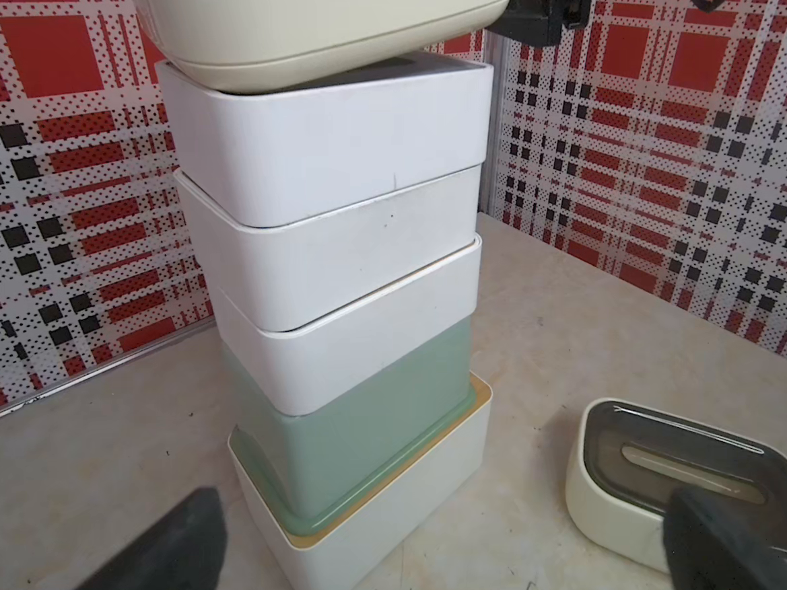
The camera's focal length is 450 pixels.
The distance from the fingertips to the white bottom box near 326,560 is 11.7 in.
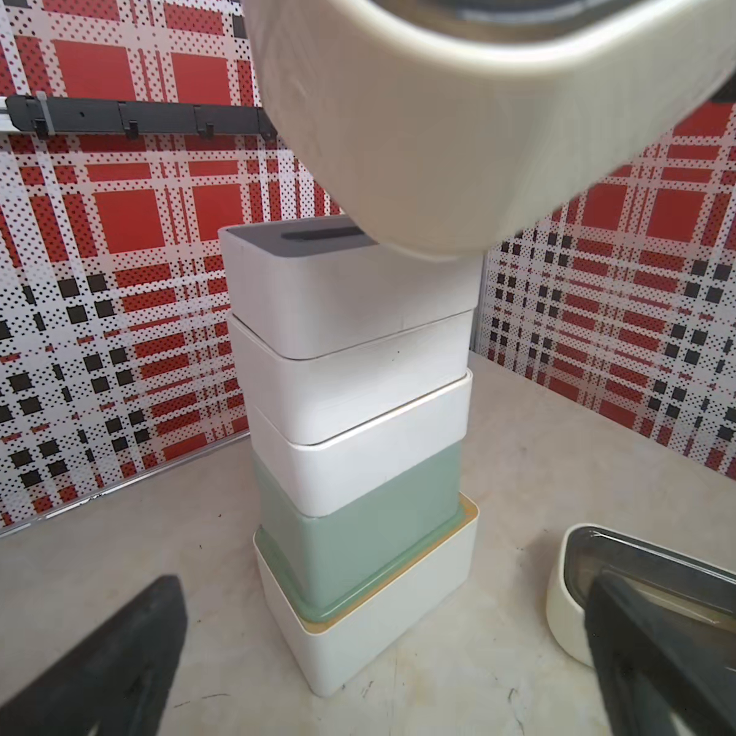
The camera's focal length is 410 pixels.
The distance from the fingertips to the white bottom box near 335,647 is 12.4 in.
